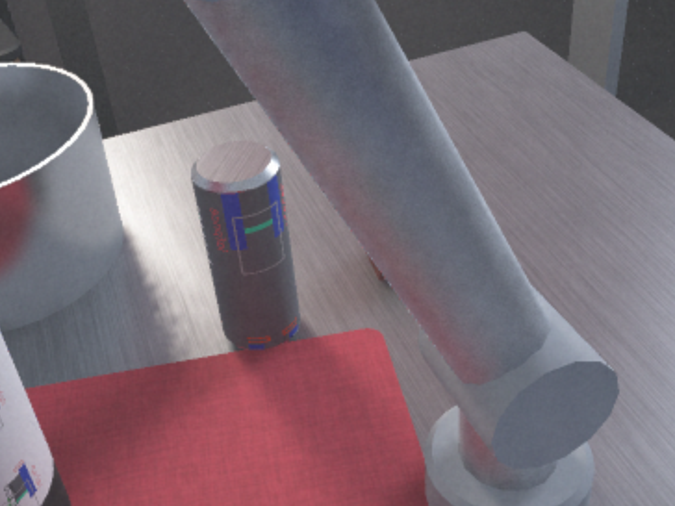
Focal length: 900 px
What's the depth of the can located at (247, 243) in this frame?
approximately 53.3 cm

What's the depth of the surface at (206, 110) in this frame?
approximately 242.6 cm

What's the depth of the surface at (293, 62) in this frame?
approximately 27.0 cm

